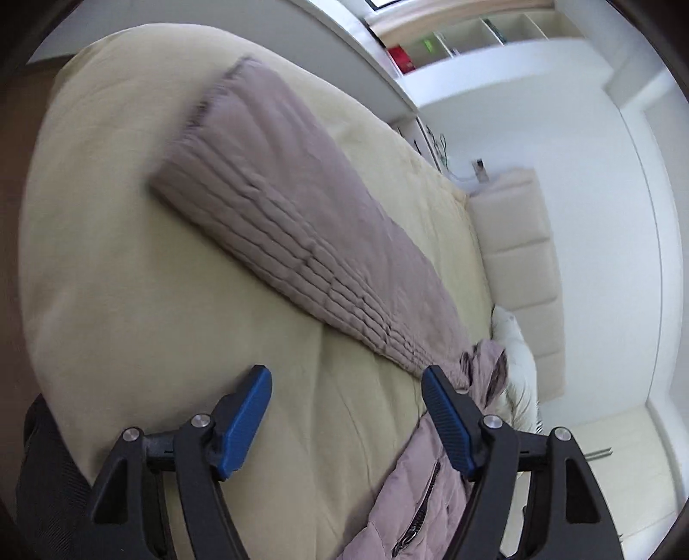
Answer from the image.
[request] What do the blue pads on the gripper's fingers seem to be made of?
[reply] They seem to be made of a ridged rubber or soft plastic.
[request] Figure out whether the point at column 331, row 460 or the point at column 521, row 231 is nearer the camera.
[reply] the point at column 331, row 460
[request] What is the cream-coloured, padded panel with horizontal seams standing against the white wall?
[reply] A headboard
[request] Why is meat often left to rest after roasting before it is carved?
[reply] Resting helps the meat hold on to its juices when it is cut.
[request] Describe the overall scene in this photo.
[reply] A wide-angle view shows a bedroom with a mauve garment spread out over a pale yellow bed. A two-fingered gripper with blue pads reaches in from the bottom edge. White walls, open shelves and a pillow can be seen further back.
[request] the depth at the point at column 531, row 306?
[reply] 146.8 centimeters
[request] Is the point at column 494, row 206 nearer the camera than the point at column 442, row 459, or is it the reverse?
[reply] the point at column 442, row 459
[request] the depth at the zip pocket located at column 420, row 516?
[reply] 18.8 centimeters
